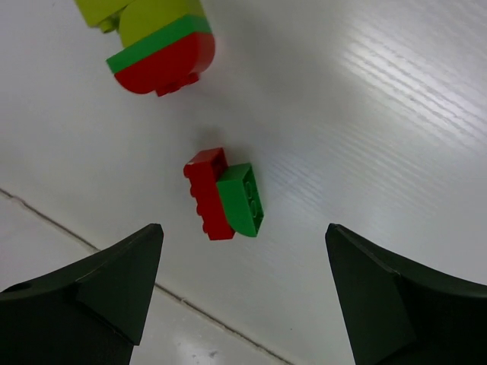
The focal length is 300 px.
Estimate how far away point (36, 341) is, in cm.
6.1
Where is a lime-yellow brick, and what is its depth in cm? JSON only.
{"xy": [144, 17], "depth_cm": 17.1}
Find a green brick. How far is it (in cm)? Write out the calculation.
Pixel: (237, 186)
Edges: (232, 166), (249, 236)
Size in the image = √((249 − 232)² + (236 − 166)²) = 72 px
Real size ≈ 5.4 cm
Depth = focal length × real size ÷ size in the image = 300 × 5.4 ÷ 72 = 22.5 cm
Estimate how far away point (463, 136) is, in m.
0.190
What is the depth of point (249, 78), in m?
0.204
